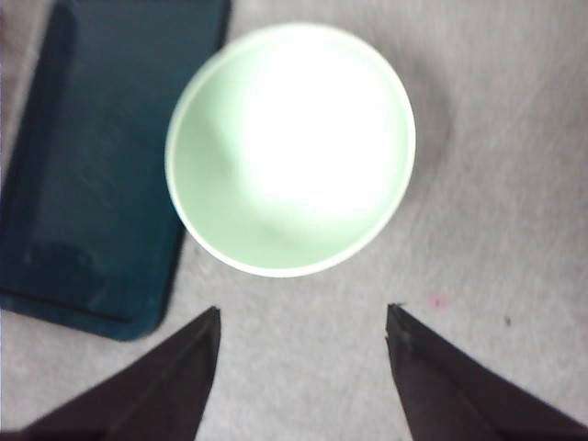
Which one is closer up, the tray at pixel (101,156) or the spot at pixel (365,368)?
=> The spot at pixel (365,368)
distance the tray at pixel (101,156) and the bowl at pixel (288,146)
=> About 5.6 inches
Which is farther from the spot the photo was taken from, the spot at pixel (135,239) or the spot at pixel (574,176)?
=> The spot at pixel (135,239)
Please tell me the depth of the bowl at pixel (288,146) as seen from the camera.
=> About 11.0 inches
